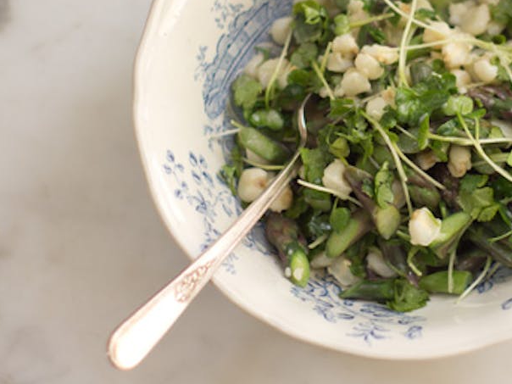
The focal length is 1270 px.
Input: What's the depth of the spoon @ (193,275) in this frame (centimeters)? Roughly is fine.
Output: 48 centimeters
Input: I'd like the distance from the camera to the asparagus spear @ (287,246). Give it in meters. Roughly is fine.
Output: 0.52 meters
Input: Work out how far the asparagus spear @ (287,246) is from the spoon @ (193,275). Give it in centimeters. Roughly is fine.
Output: 5 centimeters
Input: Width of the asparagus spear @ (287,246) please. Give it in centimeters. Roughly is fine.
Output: 1 centimeter
